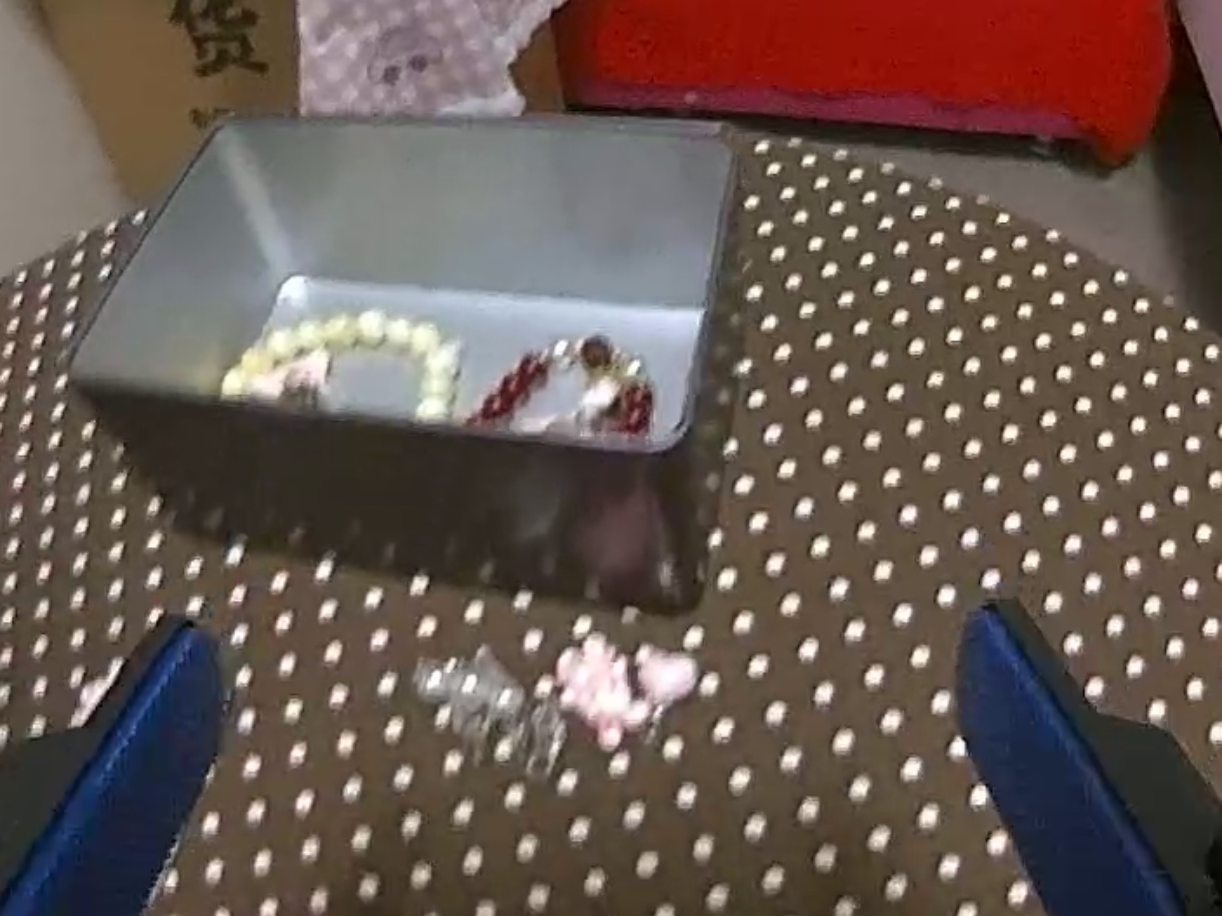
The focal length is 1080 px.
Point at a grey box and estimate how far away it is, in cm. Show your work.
Pixel: (532, 230)
Edges: (376, 563), (436, 120)
Size in pixels = sqrt((436 - 376)^2 + (563 - 120)^2) = 447 px
Actual size: about 11.3 cm
Distance = focal length * actual size / size in pixels = 1080 * 11.3 / 447 = 27.3 cm
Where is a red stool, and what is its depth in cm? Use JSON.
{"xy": [833, 18], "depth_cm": 124.8}
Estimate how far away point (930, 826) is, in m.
0.21
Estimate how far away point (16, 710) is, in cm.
24.7
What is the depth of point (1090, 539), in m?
0.24
